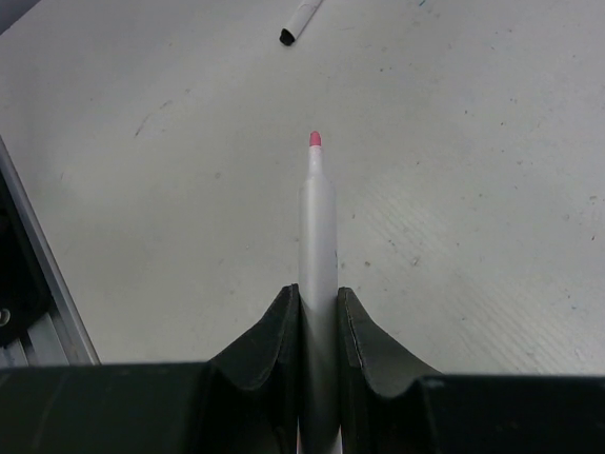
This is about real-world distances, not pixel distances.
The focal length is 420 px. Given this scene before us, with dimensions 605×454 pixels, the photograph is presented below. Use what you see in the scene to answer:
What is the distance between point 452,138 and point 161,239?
0.719 ft

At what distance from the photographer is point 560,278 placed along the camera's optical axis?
0.715ft

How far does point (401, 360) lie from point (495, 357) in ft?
0.543

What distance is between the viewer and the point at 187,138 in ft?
1.108

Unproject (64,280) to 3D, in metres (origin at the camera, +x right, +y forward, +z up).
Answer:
(-0.187, 0.332, -0.042)

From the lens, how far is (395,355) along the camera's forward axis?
8.4cm

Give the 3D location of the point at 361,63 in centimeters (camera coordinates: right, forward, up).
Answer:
(4.4, 30.6, 12.1)

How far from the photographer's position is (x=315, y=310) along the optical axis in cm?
12.4

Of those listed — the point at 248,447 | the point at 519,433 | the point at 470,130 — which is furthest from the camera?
the point at 470,130

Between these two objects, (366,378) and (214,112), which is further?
(214,112)

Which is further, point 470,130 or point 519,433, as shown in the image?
point 470,130

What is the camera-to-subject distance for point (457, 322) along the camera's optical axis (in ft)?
0.749

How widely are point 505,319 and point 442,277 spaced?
0.040 metres

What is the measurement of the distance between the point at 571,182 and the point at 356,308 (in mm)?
189

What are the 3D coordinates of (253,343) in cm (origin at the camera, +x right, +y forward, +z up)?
(-1.1, 9.2, -2.6)

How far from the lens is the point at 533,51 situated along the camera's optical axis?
0.265 m

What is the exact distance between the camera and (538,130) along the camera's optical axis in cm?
24.8

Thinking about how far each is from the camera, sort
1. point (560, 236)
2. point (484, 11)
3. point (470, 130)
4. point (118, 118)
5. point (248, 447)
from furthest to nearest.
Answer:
point (118, 118), point (484, 11), point (470, 130), point (560, 236), point (248, 447)

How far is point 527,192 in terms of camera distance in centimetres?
23.8

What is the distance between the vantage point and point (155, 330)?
0.290m

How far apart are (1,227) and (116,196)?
10.0 centimetres

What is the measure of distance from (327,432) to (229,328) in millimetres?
167

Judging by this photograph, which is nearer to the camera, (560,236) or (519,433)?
(519,433)
